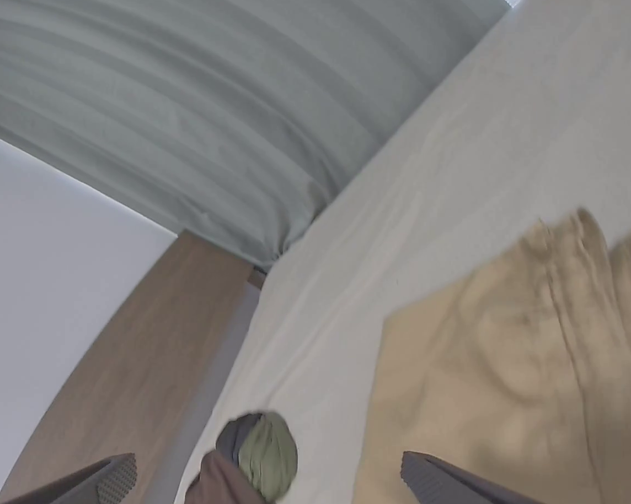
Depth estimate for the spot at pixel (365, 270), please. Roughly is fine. Estimated at 53 cm.
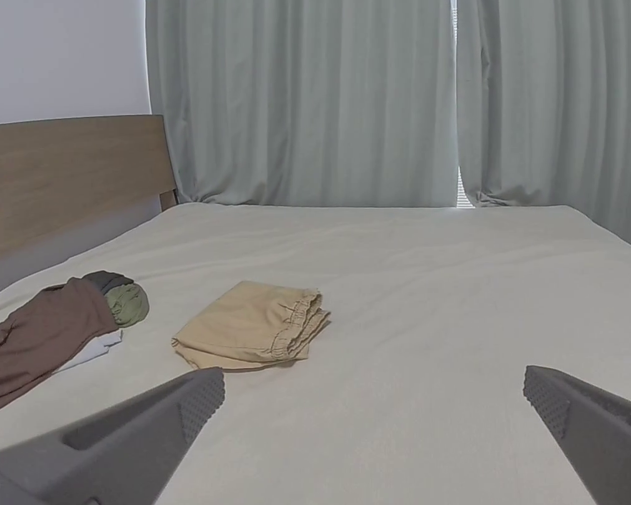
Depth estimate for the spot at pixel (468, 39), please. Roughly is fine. Estimated at 105 cm.
